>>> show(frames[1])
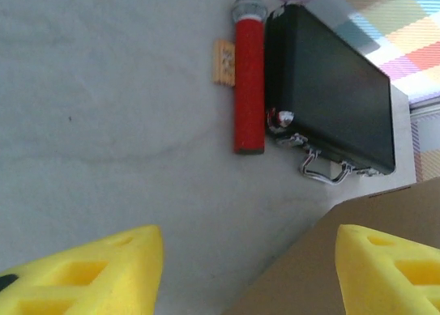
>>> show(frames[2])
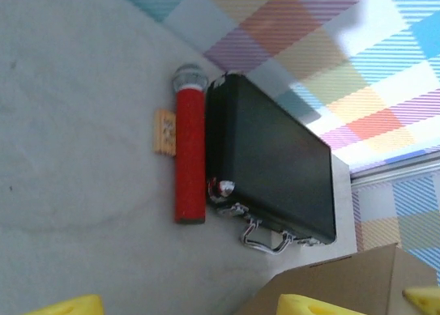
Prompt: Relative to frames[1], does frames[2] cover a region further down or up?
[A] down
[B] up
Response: B

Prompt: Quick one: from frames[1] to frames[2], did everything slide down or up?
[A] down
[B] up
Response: A

